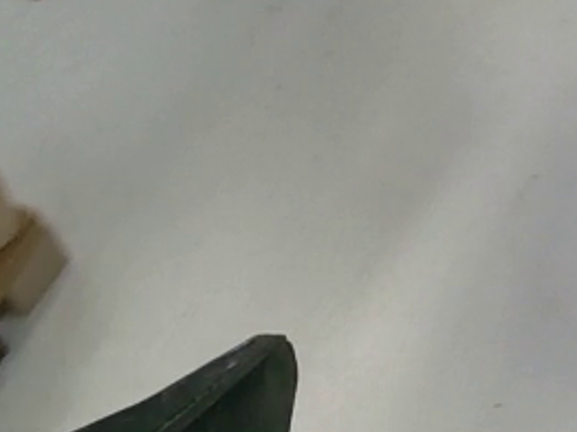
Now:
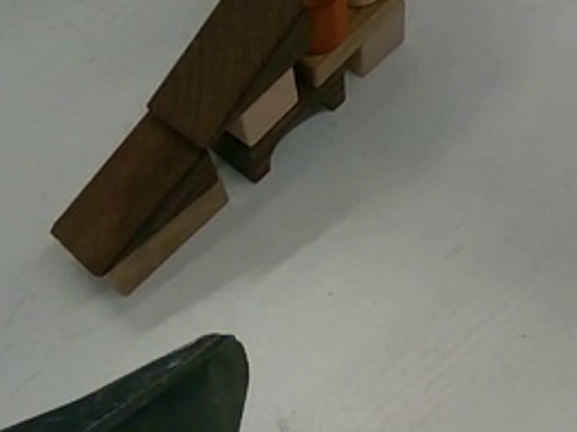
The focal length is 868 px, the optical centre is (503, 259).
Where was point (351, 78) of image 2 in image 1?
[8, 325]
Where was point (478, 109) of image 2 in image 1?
[174, 318]
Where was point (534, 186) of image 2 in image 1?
hidden
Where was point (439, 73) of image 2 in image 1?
[120, 287]
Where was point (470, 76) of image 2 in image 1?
[157, 280]
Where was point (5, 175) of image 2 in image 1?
out of view
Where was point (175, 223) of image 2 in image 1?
out of view
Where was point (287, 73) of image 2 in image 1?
out of view
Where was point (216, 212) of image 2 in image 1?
out of view
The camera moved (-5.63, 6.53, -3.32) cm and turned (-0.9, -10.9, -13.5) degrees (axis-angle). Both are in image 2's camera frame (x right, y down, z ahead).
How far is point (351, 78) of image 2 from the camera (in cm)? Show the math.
In image 1: (8, 325)
Lens distortion: small
Without the rotation = (8, 325) rotated by (0.9, 10.9, 13.5) degrees = (206, 217)
Shift in x = 206 − 351 = -145 px
Pixels from centre = 206 − 503 = -297 px
Depth = (focal length × move right − pixels from centre × move ahead) ÷ shift = (868 × (-5.63) − (-297) × (-3.32)) ÷ (-145) = (-4886.84 − 986.04) ÷ (-145) = -5872.88 ÷ (-145) = 40.5 cm
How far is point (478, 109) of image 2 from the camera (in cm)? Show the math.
In image 1: (174, 318)
Lens distortion: small
Without the rotation = (174, 318) rotated by (0.9, 10.9, 13.5) degrees = (348, 246)
Shift in y = 246 − 109 = 137 px
Pixels from centre = 246 − 259 = -13 px
Depth = (focal length × move down − pixels from centre × move ahead) ÷ shift = (868 × 6.53 − (-13) × (-3.32)) ÷ 137 = (5668.04 − 43.16) ÷ 137 = 5624.88 ÷ 137 = 41.1 cm
